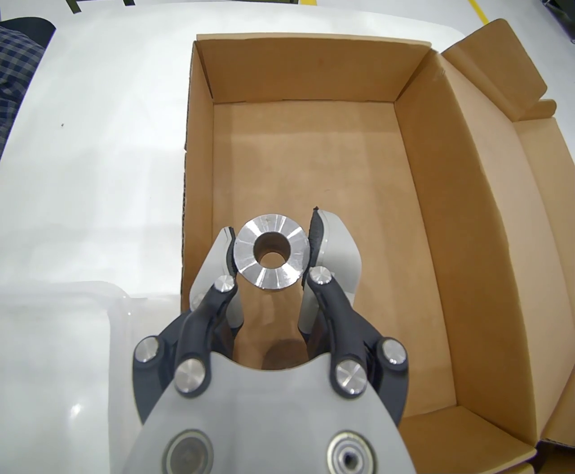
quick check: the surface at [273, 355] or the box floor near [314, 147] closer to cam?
The surface at [273, 355]
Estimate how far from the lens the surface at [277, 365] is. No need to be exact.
16 centimeters
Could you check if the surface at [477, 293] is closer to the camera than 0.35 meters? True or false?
True
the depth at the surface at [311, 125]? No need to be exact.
22 centimeters
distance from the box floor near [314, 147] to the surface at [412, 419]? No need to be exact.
25 centimeters
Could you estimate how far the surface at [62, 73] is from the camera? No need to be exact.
23 centimeters
